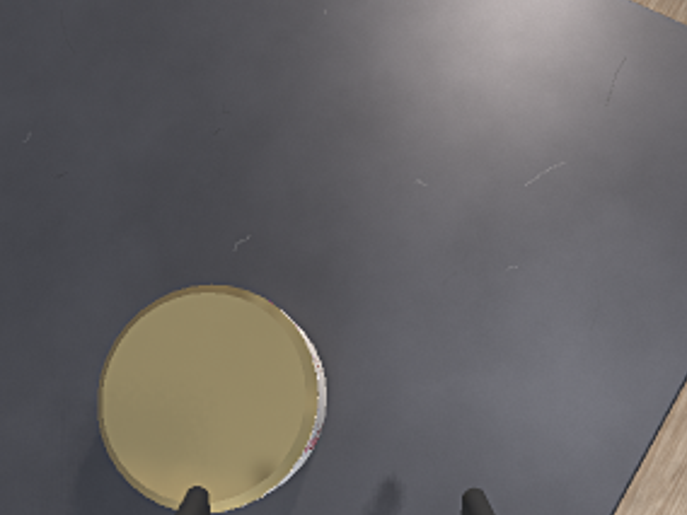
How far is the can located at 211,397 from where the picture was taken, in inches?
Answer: 8.1
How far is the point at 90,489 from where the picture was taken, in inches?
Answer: 9.2
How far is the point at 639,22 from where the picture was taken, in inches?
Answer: 10.7
